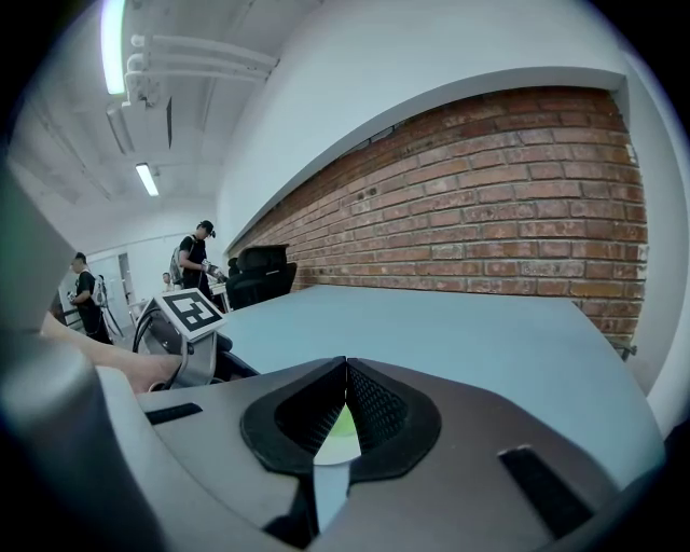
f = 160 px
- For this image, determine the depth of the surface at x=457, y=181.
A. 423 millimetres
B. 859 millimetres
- A
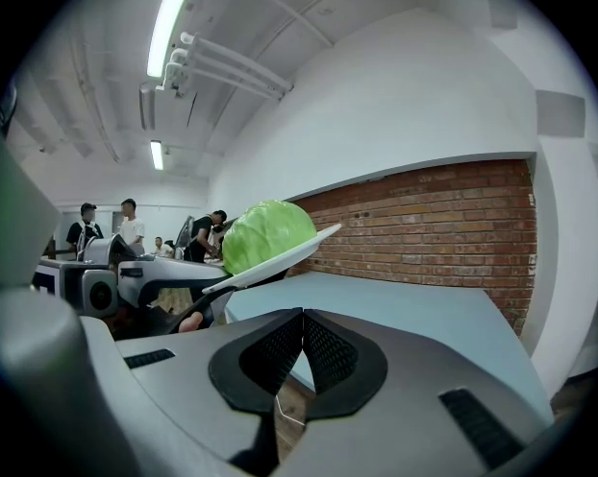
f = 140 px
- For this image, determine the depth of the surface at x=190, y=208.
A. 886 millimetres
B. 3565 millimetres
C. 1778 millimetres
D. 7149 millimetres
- B
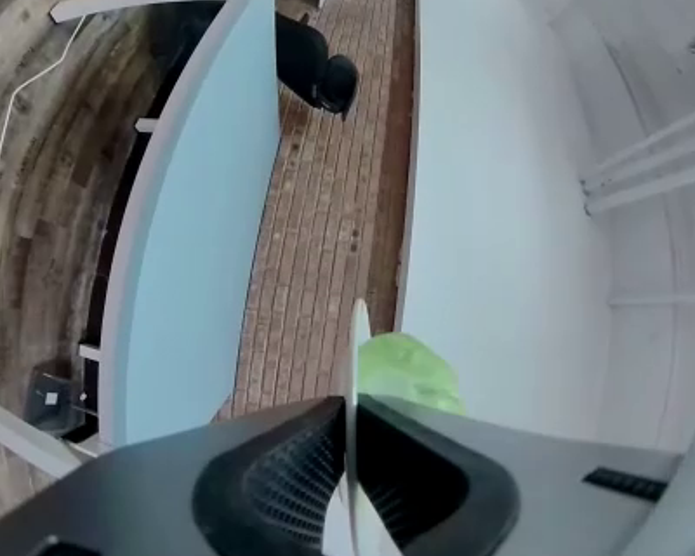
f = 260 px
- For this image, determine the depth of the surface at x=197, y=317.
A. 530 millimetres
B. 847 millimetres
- A
